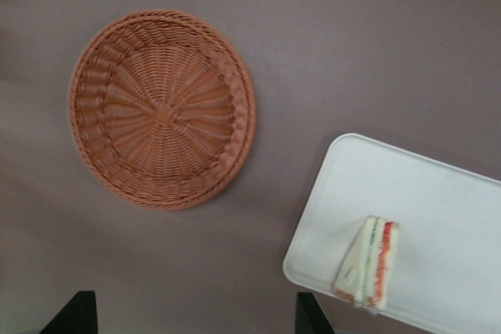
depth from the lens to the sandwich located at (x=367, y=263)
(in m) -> 0.498 m.
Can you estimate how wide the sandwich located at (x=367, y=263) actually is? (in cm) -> 7.5 cm.
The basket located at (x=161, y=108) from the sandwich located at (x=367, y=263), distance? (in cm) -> 39.4 cm.
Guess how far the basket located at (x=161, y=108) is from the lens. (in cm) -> 54.0 cm.
